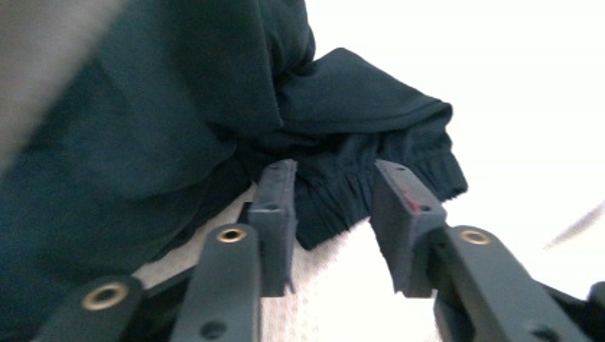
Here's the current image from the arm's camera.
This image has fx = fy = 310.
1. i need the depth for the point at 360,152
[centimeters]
14.6 centimeters or so.
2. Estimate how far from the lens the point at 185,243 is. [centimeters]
That's 11.9 centimeters.
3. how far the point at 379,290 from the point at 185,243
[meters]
Somewhere around 0.078 meters.
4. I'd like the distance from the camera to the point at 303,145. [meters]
About 0.144 meters from the camera.
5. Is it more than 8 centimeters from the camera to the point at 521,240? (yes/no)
Yes.
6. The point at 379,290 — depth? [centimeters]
Maybe 12.5 centimeters.
